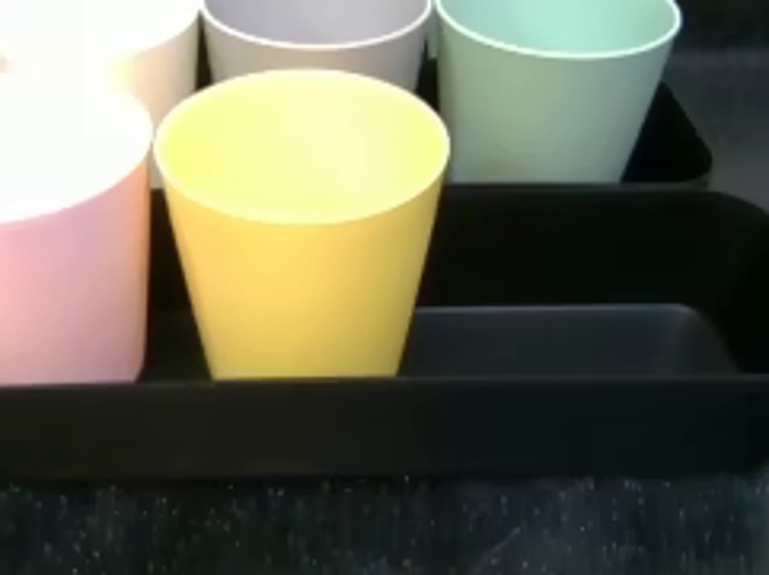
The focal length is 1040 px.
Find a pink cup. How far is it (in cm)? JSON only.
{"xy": [11, 225], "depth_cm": 24.1}
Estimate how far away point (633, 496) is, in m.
0.29
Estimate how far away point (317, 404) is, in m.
0.27
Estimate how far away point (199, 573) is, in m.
0.27
